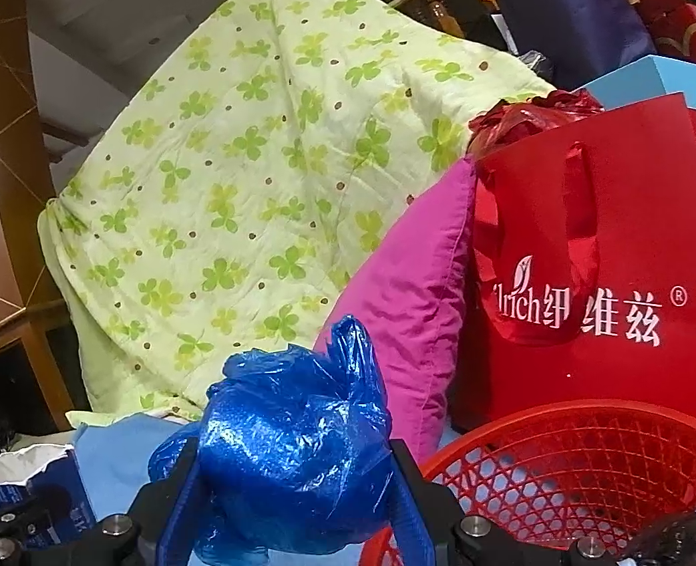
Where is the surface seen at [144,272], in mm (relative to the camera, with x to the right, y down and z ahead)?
(-582, -41, 1087)

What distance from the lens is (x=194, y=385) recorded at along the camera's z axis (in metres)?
0.941

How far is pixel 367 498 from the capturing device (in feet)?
0.314

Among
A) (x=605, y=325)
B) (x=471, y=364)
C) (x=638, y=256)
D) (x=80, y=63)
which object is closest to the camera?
(x=638, y=256)

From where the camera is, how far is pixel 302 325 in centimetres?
102.8

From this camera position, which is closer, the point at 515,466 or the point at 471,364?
the point at 515,466

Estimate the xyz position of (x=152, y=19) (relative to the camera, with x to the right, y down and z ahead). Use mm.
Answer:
(-1408, -2150, 2480)

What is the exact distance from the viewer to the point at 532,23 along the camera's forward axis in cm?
57.5

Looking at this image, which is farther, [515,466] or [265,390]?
[515,466]

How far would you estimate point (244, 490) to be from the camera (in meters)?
0.093

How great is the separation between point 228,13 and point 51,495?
1445mm

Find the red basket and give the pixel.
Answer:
(578,454)

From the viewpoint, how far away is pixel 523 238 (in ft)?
1.211

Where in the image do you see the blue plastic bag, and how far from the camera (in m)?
(294, 461), 0.094 m

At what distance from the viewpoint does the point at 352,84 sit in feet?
2.609

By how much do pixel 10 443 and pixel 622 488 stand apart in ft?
4.286

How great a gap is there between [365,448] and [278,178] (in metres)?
1.085

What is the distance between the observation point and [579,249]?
11.28 inches

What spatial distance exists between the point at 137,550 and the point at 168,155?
125.3 centimetres
